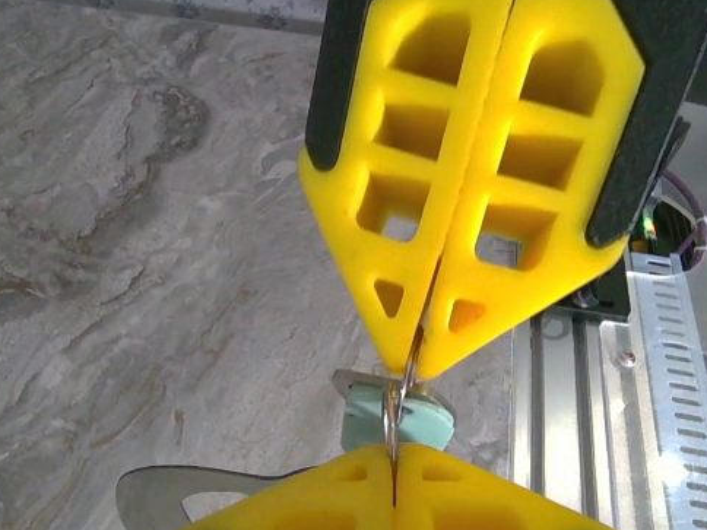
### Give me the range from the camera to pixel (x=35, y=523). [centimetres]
~31.0 centimetres.

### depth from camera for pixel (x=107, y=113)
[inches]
~21.5 inches.

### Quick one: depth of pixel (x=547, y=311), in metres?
~0.402 metres.

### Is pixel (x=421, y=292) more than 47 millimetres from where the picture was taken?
Yep.

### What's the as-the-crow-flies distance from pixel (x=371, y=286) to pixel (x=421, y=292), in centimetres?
~0.8 centimetres.

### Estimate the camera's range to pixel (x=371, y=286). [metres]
~0.090 metres.

